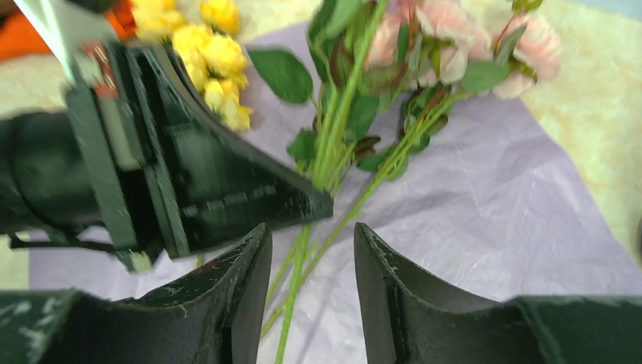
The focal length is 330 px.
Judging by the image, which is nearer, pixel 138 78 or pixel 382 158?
pixel 138 78

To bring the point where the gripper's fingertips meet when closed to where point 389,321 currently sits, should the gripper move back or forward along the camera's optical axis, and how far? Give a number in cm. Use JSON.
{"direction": "back", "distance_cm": 7.2}

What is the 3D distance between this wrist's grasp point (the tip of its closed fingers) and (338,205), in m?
0.186

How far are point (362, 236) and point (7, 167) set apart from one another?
14.9cm

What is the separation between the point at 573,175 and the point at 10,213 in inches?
16.65

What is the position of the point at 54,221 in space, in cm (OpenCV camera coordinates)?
(-12.4, 1.7, 15.0)

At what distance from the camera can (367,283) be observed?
111 mm

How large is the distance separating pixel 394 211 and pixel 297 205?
6.77 inches

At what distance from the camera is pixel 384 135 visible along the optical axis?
35.1 cm

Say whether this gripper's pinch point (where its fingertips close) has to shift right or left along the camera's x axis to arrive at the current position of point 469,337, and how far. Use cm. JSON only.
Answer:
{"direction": "right", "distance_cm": 2.4}

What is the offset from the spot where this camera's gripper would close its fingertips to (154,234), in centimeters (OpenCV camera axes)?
(-7.3, 0.3, 0.0)

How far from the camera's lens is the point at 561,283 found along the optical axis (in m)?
0.293

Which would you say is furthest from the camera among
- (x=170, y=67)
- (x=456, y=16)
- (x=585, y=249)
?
(x=585, y=249)

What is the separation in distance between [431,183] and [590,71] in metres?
0.221

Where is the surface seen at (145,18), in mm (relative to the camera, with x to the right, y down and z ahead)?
(-200, -188, 369)

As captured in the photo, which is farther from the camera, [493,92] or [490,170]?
[493,92]

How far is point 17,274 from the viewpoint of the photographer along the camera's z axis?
341 millimetres

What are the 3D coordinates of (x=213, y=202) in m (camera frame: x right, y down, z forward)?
(-0.054, 0.009, 0.164)

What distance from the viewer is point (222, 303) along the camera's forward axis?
0.071 metres

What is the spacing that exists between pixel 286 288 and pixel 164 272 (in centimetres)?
12.6

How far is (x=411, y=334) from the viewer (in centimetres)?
6.0

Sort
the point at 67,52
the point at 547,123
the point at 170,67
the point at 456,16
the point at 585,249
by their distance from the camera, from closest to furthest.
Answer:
the point at 67,52
the point at 170,67
the point at 456,16
the point at 585,249
the point at 547,123

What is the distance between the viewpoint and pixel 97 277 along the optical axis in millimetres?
331

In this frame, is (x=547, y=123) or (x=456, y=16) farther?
(x=547, y=123)

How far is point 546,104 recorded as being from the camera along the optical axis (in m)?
0.346

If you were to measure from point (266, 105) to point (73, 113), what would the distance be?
0.257m

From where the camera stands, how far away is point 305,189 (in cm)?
17.6
